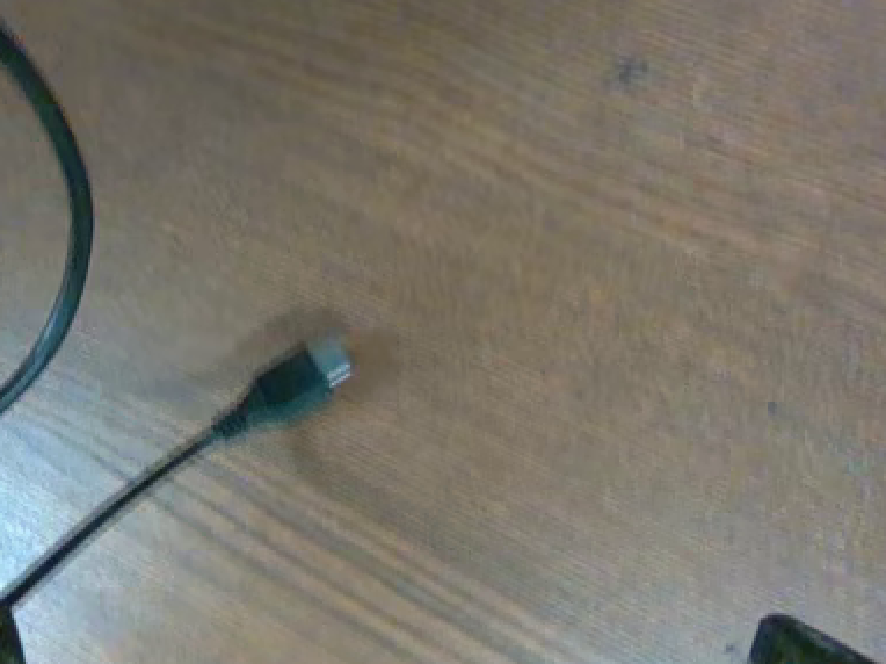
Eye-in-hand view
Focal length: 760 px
- sideways move needed to align with the small plug at column 316, row 374, in centimetres?
= left by 3
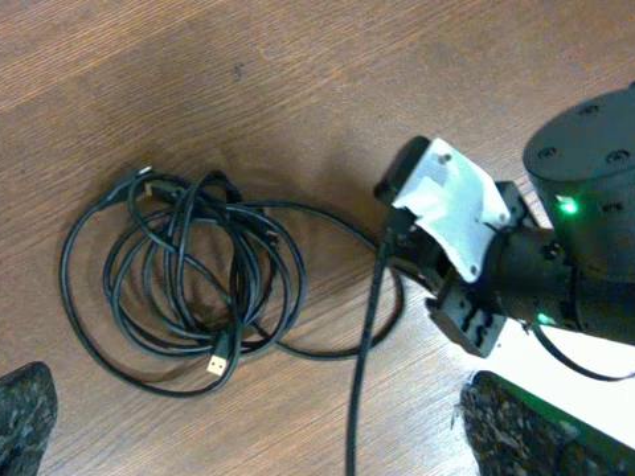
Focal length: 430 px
- sideways move needed to align with the coil at column 181, row 286, in centimetres?
= left by 7
